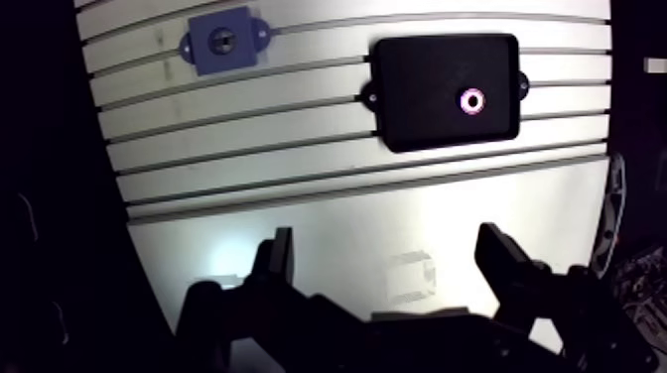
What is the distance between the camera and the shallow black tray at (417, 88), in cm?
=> Roughly 47.3 cm from the viewpoint.
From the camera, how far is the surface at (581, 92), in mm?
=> 479 mm from the camera.
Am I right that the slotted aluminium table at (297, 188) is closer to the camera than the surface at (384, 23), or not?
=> no
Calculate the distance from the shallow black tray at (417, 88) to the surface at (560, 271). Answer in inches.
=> Looks like 17.6 in.
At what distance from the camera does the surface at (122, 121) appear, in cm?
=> Approximately 47.8 cm.
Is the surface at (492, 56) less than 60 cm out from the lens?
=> yes
